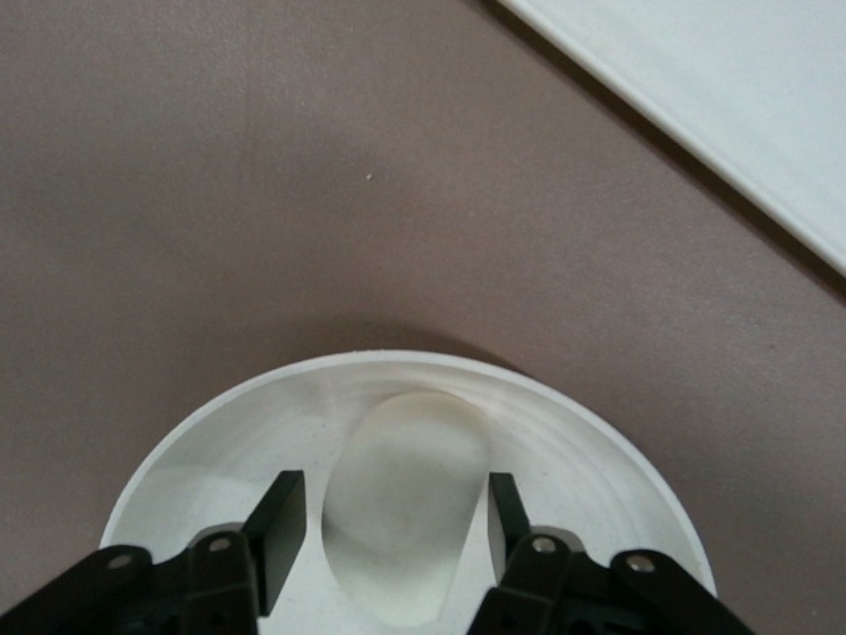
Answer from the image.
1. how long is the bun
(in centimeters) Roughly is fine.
About 6 cm
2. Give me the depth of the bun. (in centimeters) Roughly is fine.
About 14 cm
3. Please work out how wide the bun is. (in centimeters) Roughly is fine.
About 4 cm
